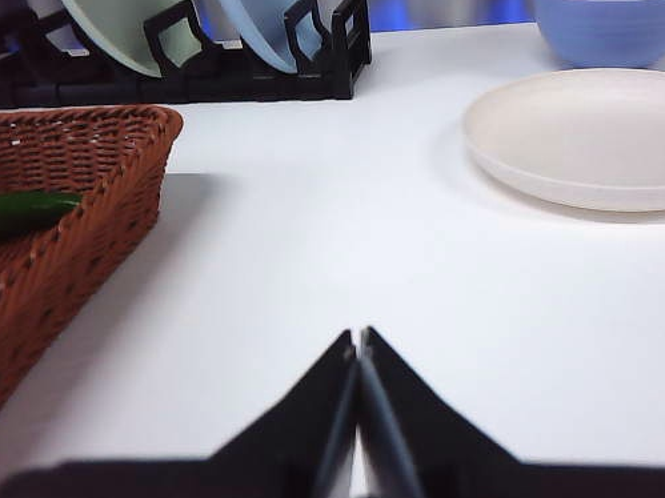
**Estimate depth: the point at (75,68). Give it in centimetres.**
67.9 cm

**Estimate depth: the point at (152,235). Give it in centimetres.**
40.4 cm

**Estimate depth: the point at (579,236). Give it in centimetres.**
34.2 cm

**Estimate depth: the point at (664,52). Give it in centimetres.**
51.6 cm

**Estimate depth: the point at (188,160). Give it in centimetres.**
49.8 cm

**Estimate depth: the point at (223,1). Give it in centimetres.**
50.8 cm

**I want to know how far the point at (84,63) is from the camera. Give it in centimetres.**
69.3 cm

